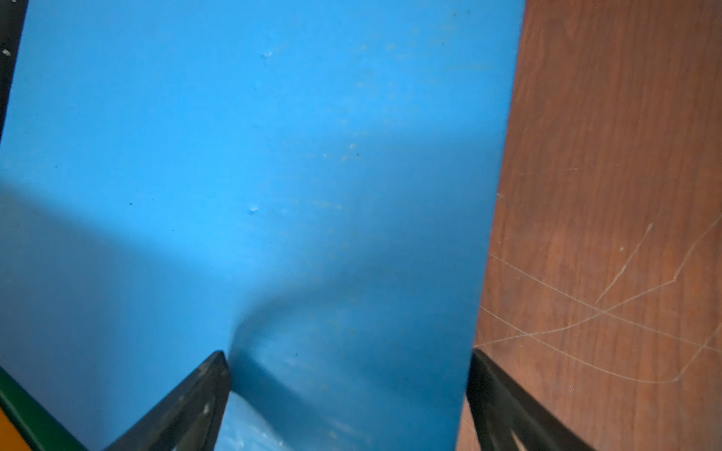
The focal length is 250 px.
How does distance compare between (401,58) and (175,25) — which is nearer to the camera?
(401,58)

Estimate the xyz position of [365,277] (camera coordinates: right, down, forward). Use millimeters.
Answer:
(4, 15, 77)

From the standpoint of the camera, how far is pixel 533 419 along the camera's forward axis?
0.067 meters

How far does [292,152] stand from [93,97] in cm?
11.0

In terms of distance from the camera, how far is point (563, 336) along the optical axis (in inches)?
6.10

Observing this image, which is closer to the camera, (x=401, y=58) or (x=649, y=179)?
(x=401, y=58)

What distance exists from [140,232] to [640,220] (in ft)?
0.855

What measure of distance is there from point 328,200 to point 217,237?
4.6cm

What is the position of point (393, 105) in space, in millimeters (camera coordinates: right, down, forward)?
(12, -31, 73)

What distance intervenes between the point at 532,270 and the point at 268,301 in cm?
16.3

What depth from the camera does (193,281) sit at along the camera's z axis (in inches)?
3.84

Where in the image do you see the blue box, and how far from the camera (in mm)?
[273, 156], 85 mm

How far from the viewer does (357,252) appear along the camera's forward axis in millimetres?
77

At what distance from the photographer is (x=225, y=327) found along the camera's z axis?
0.094 metres

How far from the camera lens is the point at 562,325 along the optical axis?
0.156m

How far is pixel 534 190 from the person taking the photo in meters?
0.165

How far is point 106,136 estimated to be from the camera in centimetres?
11.3

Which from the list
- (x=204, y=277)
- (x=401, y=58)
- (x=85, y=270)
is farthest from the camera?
(x=85, y=270)
